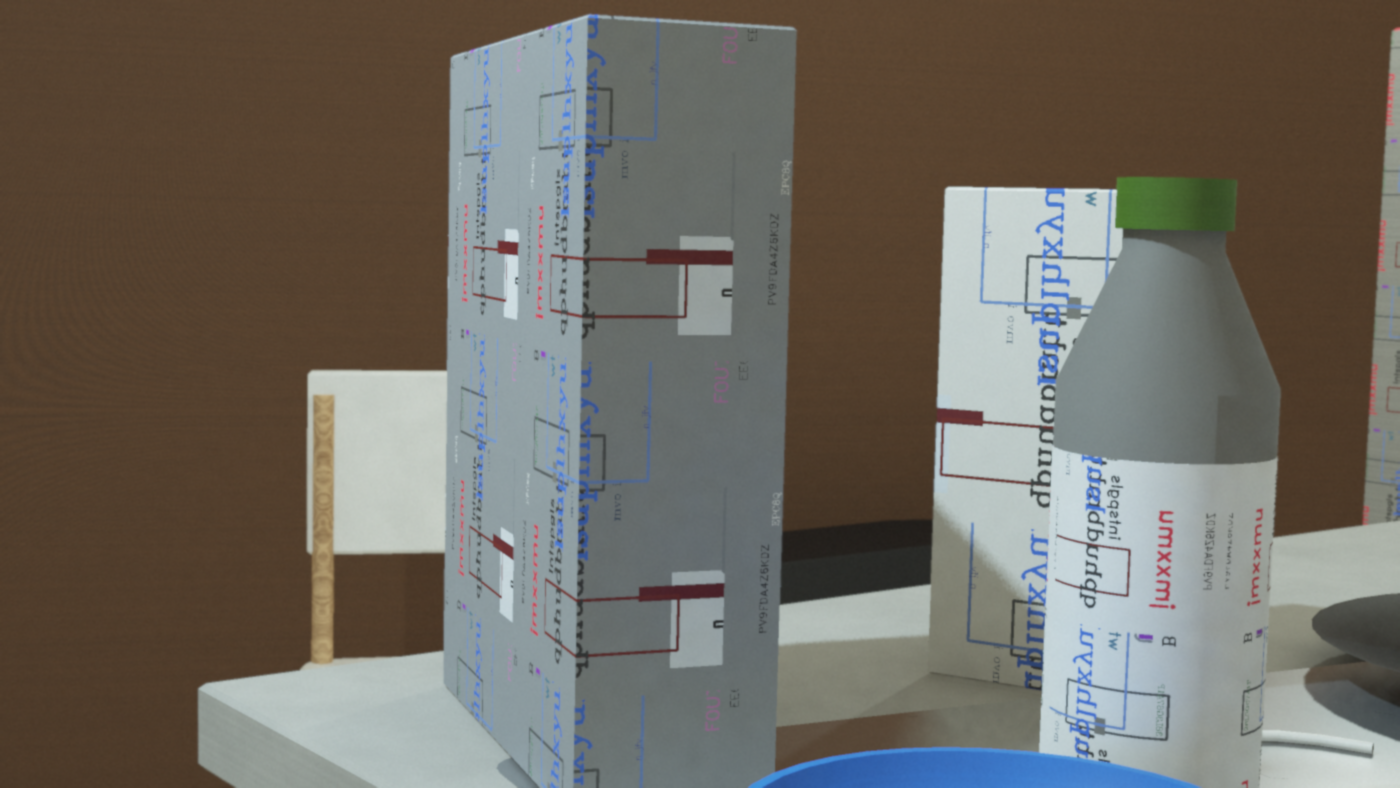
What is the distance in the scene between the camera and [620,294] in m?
0.490

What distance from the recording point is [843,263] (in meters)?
3.369

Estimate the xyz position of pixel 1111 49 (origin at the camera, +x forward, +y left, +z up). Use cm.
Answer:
(344.6, -75.2, 62.9)

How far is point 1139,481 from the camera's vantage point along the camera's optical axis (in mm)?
467

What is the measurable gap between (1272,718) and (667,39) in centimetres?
31.4

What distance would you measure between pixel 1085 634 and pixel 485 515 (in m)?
0.197

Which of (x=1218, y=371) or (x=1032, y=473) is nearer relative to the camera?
(x=1218, y=371)

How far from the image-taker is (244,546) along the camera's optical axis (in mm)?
3177

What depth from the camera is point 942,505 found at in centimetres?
66.9

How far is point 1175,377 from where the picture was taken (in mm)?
464

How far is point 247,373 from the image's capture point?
315.0 cm

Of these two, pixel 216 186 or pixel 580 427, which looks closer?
pixel 580 427

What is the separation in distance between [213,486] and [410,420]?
0.775 meters

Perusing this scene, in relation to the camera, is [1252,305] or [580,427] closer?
[580,427]

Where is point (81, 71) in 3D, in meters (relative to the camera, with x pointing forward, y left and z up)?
(3.043, 0.998, 0.520)

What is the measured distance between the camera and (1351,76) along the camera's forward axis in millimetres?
3562

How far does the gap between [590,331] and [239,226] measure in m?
2.748

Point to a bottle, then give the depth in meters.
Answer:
[1163,504], 0.465 meters
